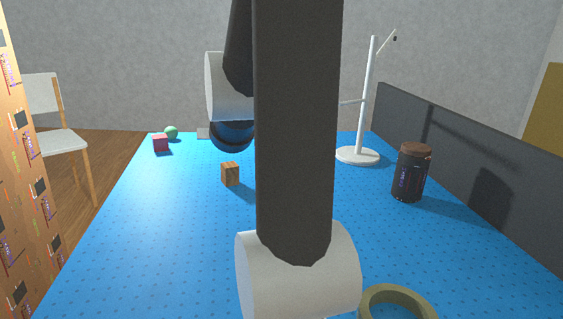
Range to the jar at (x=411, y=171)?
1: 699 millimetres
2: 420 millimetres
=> 1
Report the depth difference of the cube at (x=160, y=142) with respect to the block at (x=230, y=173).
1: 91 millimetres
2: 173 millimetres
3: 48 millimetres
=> 2
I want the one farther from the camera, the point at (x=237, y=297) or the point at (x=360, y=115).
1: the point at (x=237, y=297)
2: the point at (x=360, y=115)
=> 2
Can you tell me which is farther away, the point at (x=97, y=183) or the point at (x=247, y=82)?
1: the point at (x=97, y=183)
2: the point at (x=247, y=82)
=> 1
